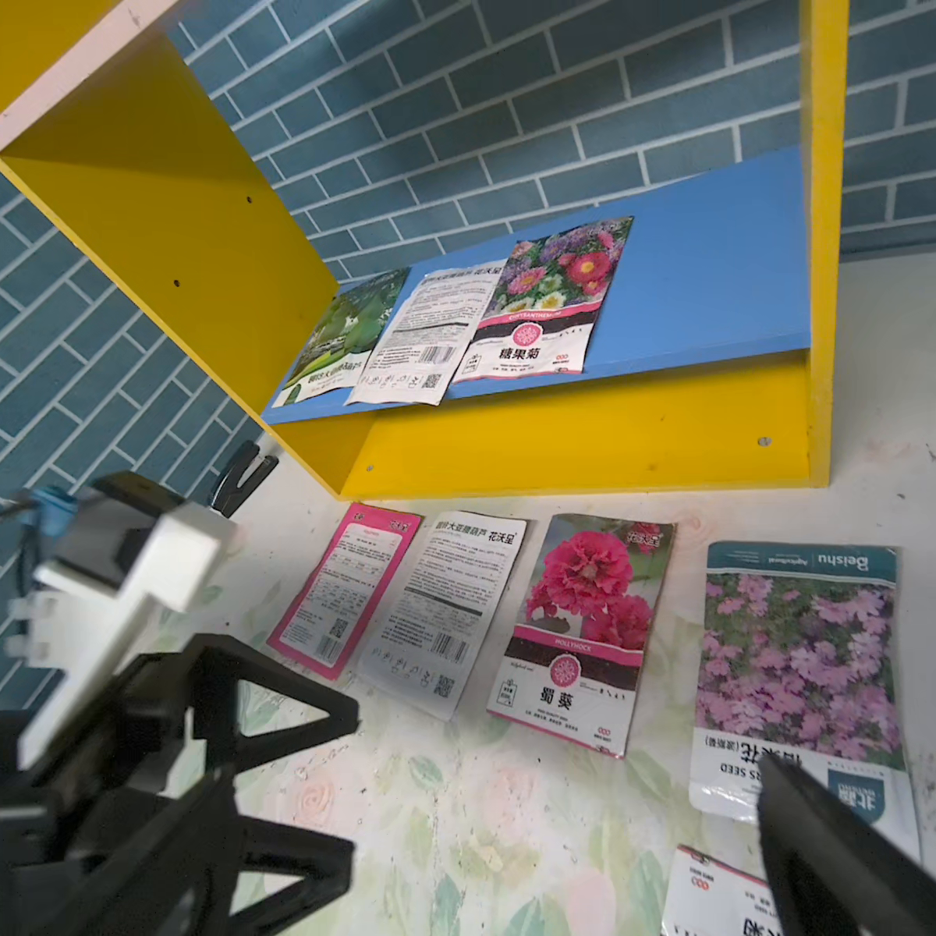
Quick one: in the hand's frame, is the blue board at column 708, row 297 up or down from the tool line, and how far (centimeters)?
3.6 centimeters up
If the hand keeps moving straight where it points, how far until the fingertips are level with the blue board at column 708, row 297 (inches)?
~12.0 inches
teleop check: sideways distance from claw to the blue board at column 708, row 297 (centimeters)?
14.6 centimeters to the right
